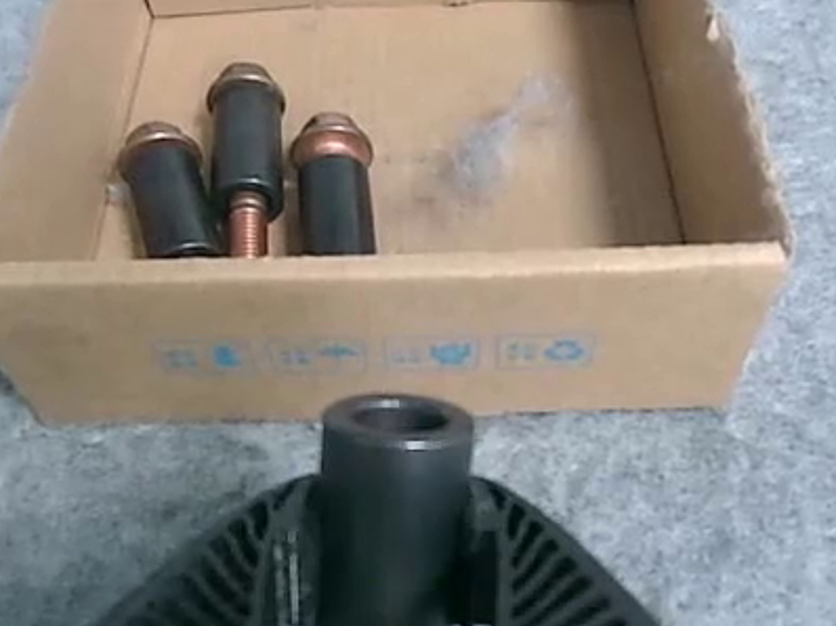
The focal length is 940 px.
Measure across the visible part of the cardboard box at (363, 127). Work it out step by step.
Real span: about 15.4 cm
Endpoints: (0, 139), (756, 116)
Span in the image = sqrt((756 - 0)^2 + (139 - 116)^2) = 756 px
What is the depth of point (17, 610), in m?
0.184
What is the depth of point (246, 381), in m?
0.193
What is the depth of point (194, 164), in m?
0.238
